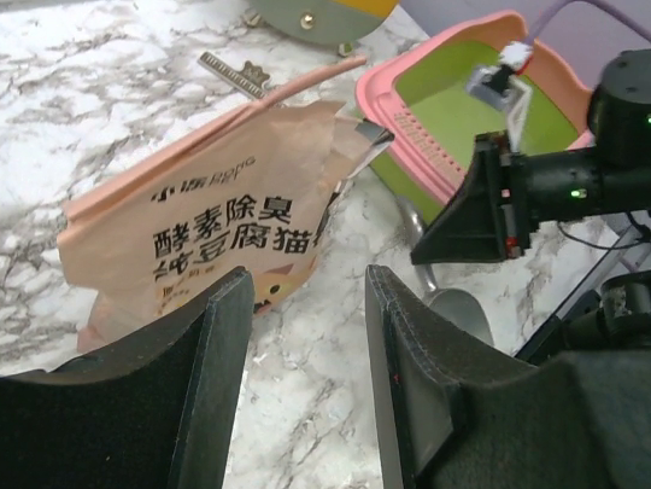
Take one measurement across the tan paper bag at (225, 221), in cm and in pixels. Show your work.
Actual size ≈ 24.8 cm
Endpoints: (90, 288), (389, 142)
Apparent size = sqrt((389 - 90)^2 + (288 - 142)^2) = 333 px
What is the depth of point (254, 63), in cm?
68.4
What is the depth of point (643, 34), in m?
0.68
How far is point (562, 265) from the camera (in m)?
0.70
